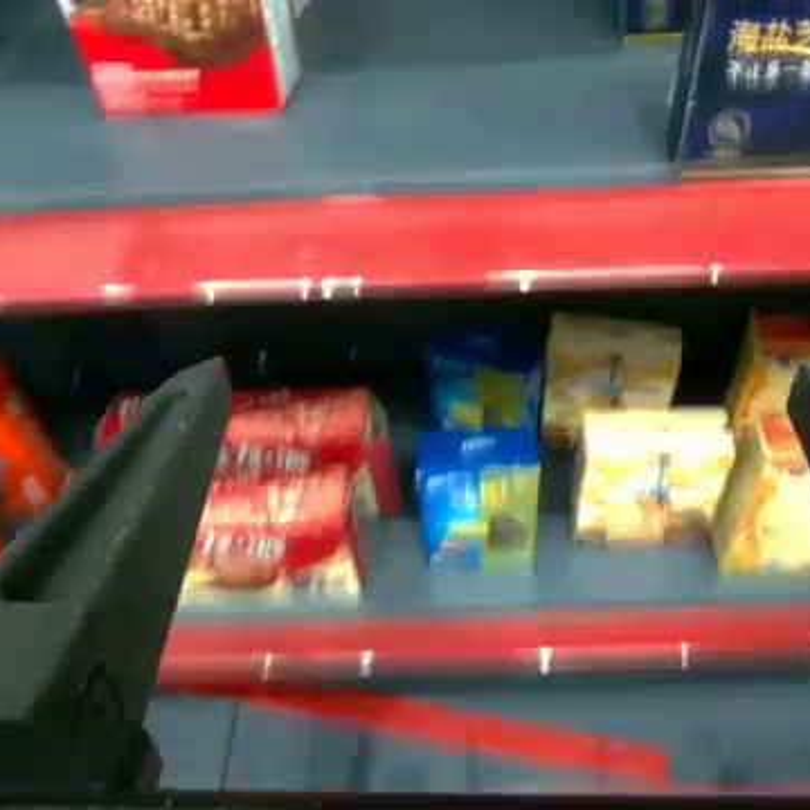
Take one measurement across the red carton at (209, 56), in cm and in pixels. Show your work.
True size ≈ 9.6 cm
Opposite edges: (84, 56), (295, 56)
Size in the image = 295 - 84 = 211 px
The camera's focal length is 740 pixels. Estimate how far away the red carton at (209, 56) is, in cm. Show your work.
Depth = focal length × true size / size in the image = 740 × 9.6 / 211 = 33.7 cm
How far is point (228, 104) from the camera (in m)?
0.355
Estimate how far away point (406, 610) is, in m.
0.609
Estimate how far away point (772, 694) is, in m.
0.914
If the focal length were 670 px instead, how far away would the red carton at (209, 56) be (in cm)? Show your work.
Depth = focal length × true size / size in the image = 670 × 9.6 / 211 = 30.5 cm
